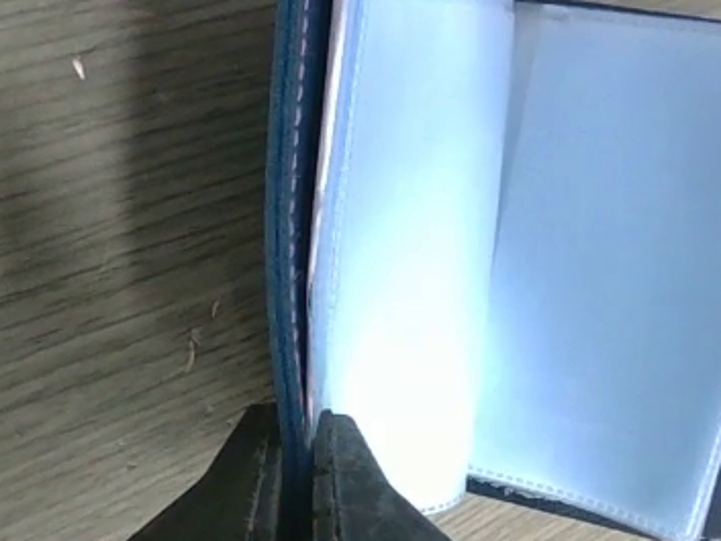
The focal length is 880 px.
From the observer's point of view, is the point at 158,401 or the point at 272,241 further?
the point at 158,401

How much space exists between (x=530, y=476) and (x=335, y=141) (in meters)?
0.090

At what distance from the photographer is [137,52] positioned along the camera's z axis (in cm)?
14.9

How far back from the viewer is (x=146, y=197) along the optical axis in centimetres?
15.5

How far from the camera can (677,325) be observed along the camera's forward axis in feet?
0.546

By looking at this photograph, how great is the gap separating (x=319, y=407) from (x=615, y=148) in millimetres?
76

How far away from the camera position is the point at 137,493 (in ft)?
0.544

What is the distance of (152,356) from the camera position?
0.161 meters

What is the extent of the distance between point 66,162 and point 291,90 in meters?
0.050

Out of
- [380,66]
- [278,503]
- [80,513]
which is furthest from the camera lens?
[80,513]

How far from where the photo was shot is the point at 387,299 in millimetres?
152

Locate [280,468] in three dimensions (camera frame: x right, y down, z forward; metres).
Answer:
(-0.011, 0.027, 0.117)

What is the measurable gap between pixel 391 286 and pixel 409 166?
21 mm

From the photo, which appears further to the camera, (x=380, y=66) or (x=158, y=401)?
(x=158, y=401)

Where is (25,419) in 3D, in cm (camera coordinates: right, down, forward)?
(-5.9, 2.6, 15.0)

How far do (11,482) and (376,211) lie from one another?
0.080 m

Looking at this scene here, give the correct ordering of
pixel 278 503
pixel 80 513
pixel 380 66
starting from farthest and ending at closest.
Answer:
pixel 80 513 > pixel 380 66 > pixel 278 503

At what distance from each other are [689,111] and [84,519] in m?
0.133

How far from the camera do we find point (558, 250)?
0.560 feet

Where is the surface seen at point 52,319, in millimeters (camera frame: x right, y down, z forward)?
(-53, 9, 149)

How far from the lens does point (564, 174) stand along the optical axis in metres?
0.169

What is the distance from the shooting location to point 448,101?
15.4 cm

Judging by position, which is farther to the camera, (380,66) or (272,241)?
(380,66)
